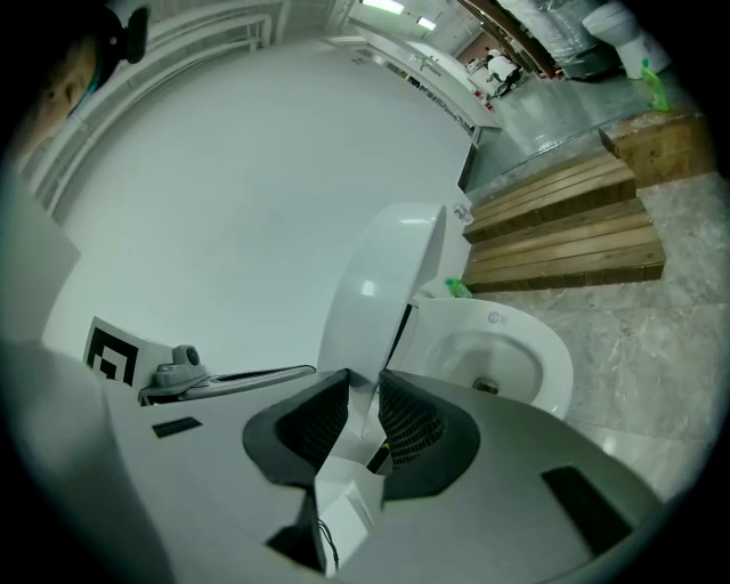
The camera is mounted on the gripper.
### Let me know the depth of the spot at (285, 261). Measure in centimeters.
63.1

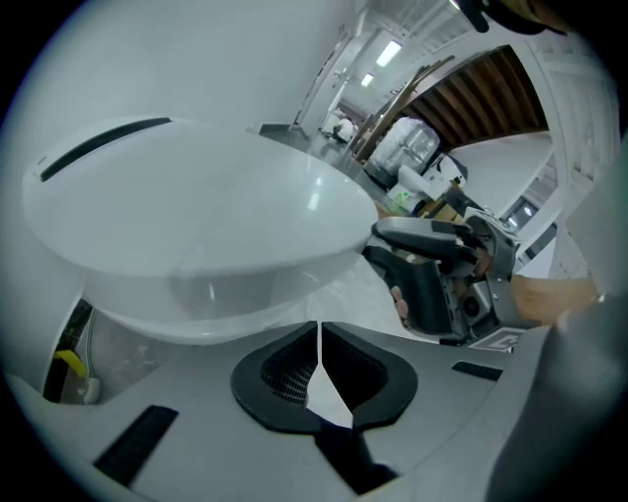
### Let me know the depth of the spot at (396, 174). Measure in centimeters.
178.6

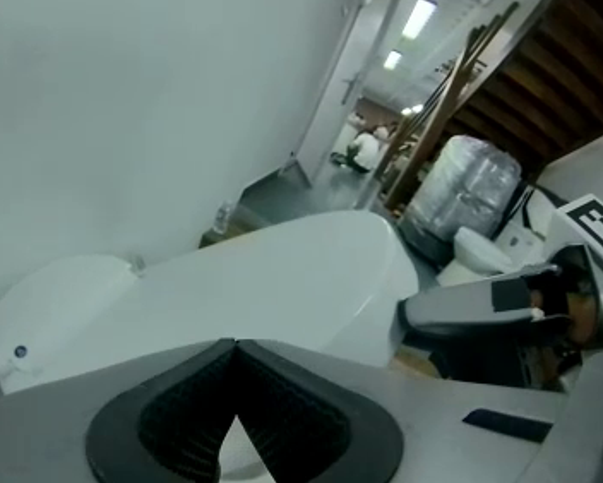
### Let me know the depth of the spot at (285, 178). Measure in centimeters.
232.4

